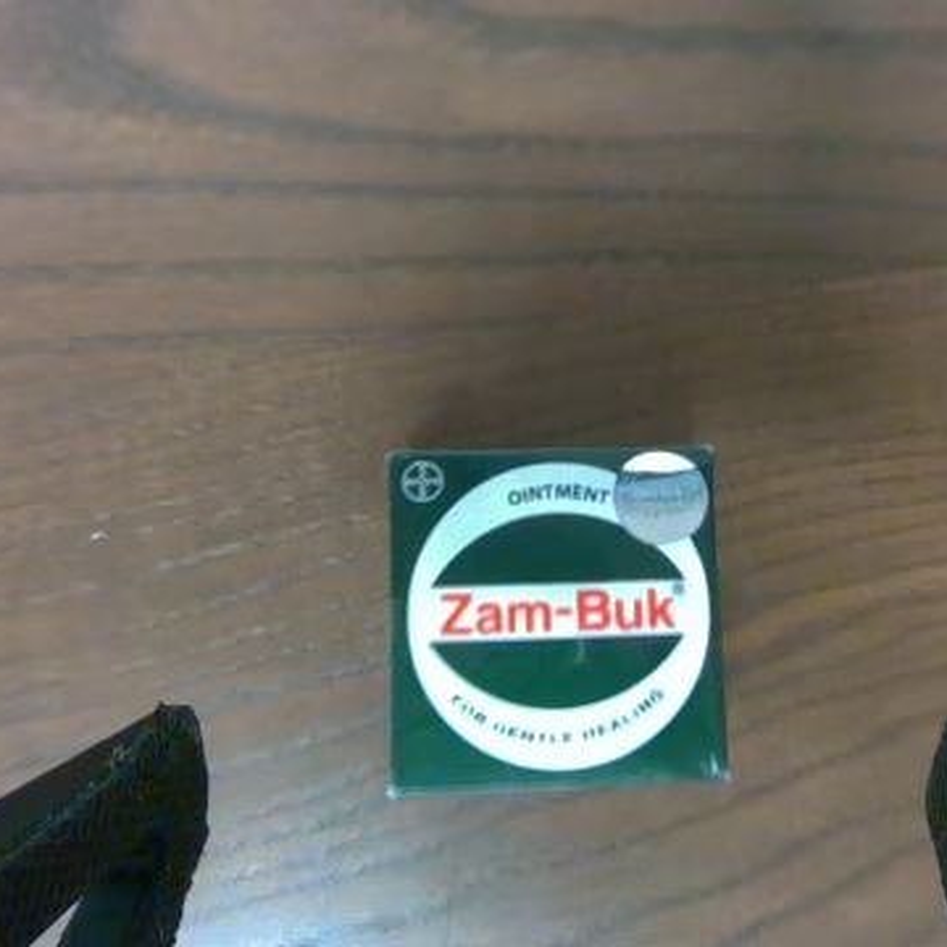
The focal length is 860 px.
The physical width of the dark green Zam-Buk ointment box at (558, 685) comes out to 0.059 m.
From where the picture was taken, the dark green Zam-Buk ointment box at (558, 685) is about 0.154 m away.
